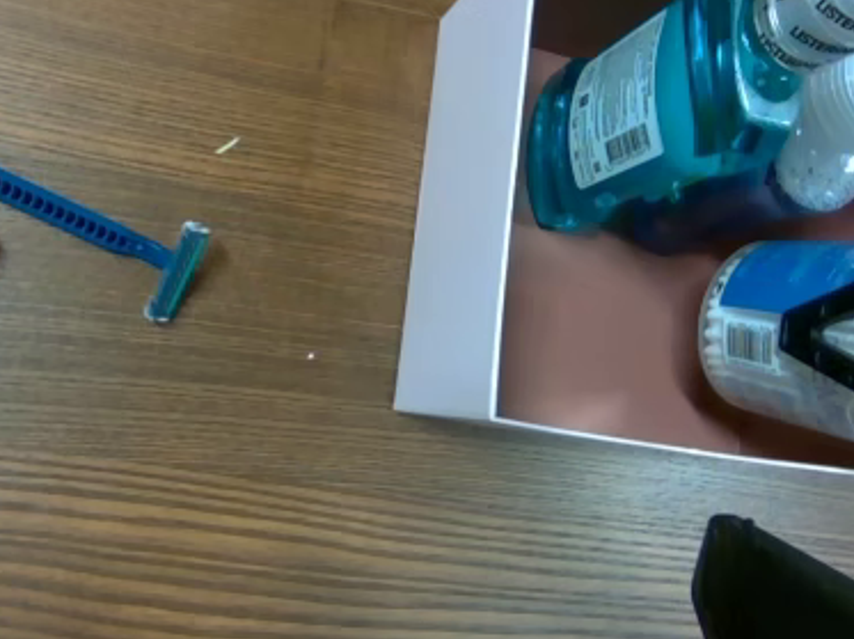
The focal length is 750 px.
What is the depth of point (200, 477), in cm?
30.3
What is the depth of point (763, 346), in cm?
28.3
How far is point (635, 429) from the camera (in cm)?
35.8
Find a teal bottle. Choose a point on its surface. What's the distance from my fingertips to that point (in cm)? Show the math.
Where the fingertips would meet: pixel (333, 551), depth ≈ 9.5 cm
Teal bottle: pixel (665, 113), depth ≈ 26.1 cm
Forward = object depth - fingertip depth = 26.1 - 9.5 = 16.6 cm
Right of the fingertips ≈ 11.5 cm
Down from the fingertips ≈ -9.5 cm
Total distance = √(forward² + right² + down²) = √(16.6² + 11.5² + (-9.5)²) = 22.3 cm
